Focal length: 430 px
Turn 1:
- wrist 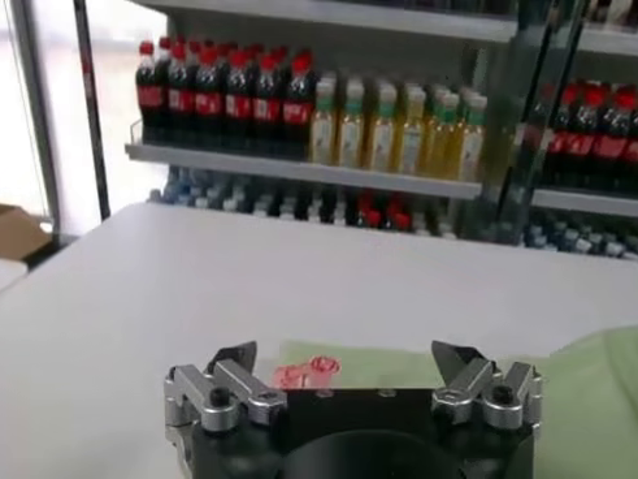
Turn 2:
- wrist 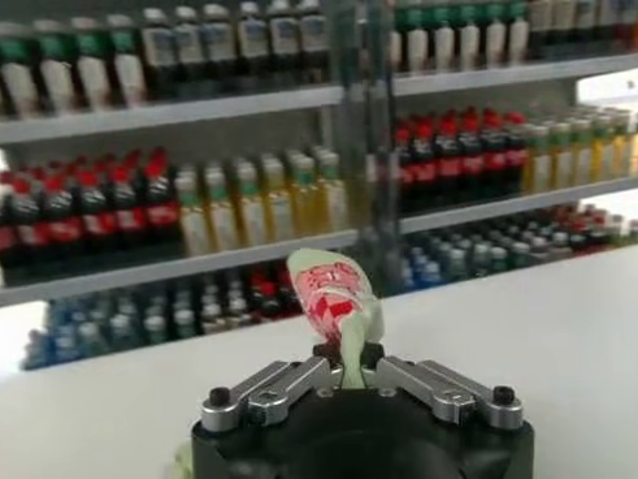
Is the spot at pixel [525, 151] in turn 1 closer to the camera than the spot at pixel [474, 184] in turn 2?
yes

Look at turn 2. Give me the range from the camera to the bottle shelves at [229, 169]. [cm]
approximately 110.8 cm

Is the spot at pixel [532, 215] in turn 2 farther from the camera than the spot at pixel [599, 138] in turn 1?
yes

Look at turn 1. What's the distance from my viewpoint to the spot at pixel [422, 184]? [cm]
approximately 104.4 cm

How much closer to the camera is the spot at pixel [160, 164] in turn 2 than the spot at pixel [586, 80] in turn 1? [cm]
18.1 cm

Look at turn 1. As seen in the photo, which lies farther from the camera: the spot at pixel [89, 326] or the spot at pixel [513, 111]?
the spot at pixel [513, 111]

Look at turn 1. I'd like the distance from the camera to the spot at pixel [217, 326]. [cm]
approximately 36.1 cm

